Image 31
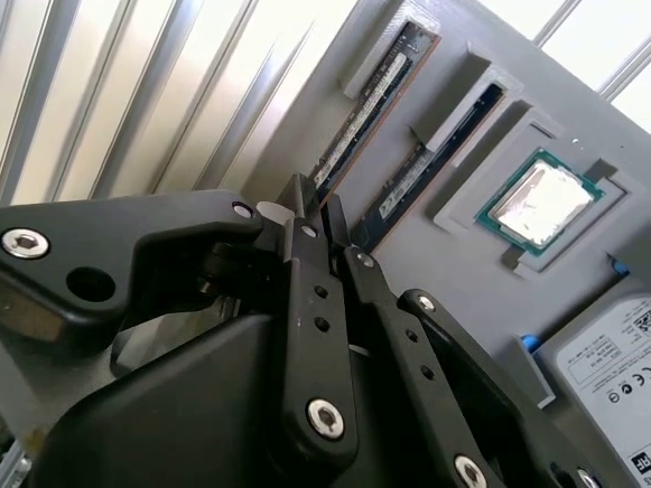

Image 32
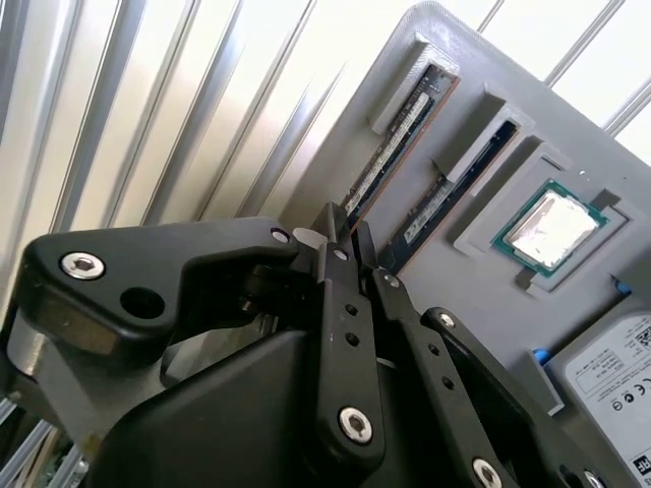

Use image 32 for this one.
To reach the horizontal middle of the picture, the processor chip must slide left.
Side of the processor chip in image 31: right.
